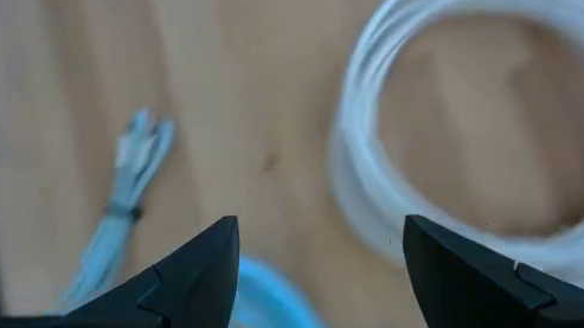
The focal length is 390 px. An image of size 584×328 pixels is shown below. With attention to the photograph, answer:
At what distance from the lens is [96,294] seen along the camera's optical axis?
21.9 centimetres

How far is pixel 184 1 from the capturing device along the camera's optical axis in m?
0.220

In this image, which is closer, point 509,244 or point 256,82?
point 509,244

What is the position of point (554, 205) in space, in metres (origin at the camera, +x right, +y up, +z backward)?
(0.121, -0.019, -0.175)

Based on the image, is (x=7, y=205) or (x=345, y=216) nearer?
(x=345, y=216)

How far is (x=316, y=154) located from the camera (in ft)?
0.655

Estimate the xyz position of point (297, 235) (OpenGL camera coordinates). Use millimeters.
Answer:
(3, -37, -200)

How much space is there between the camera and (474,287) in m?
0.076

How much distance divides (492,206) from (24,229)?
26.8 centimetres

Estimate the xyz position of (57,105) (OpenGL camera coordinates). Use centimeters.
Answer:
(-14.4, 3.6, -23.5)

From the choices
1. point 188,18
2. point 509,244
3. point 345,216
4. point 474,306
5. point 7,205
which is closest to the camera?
point 474,306

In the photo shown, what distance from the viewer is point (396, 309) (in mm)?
188

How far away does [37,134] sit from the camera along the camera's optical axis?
0.779 feet

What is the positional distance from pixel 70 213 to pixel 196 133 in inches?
3.70

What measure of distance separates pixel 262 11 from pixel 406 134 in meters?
0.102

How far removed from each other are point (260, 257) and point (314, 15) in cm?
13.1

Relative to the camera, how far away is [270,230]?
0.203 m

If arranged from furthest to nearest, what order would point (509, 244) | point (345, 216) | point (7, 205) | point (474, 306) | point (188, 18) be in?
point (7, 205)
point (188, 18)
point (345, 216)
point (509, 244)
point (474, 306)

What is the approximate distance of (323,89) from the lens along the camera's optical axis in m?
0.201

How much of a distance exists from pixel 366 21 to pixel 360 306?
0.473 ft

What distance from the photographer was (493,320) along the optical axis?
71mm

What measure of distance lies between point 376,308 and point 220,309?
0.417 ft

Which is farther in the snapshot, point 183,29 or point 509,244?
point 183,29
